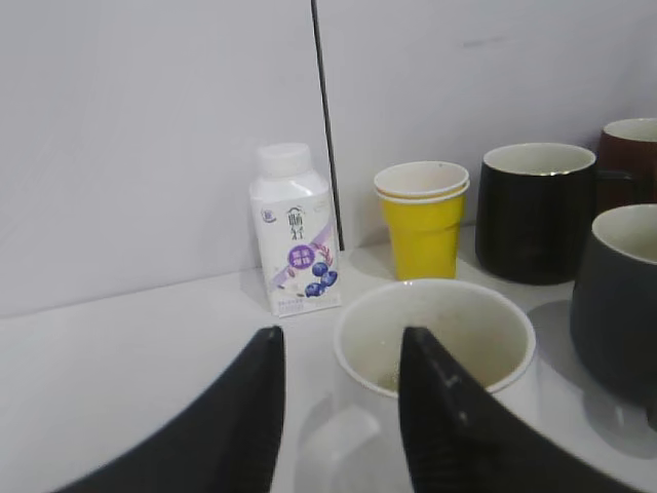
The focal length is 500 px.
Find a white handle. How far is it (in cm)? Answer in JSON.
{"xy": [354, 426], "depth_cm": 18.3}
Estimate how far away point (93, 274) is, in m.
0.44
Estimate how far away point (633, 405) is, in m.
0.27
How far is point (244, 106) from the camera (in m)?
0.41
